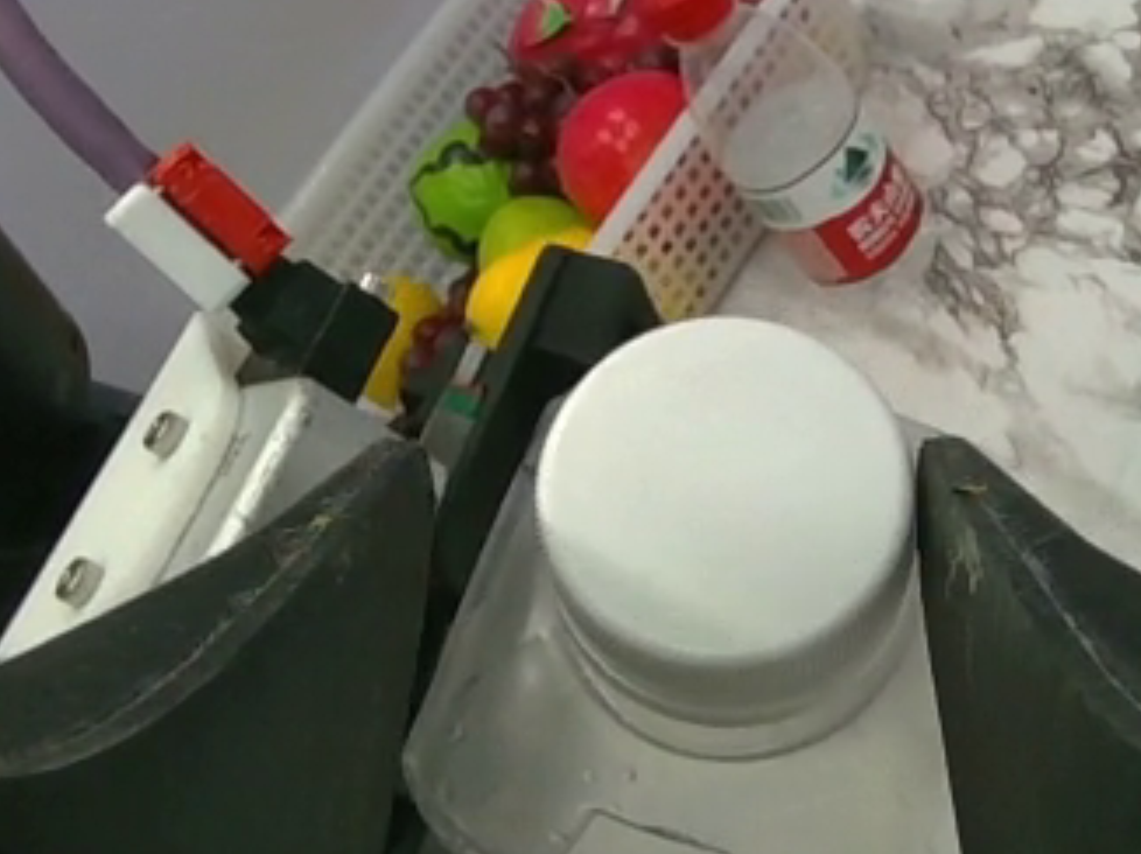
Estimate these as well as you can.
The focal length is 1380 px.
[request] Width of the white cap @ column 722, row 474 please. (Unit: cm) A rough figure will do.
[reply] About 4 cm.
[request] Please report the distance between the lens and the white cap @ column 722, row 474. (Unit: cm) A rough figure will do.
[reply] The white cap @ column 722, row 474 sits about 14 cm away.
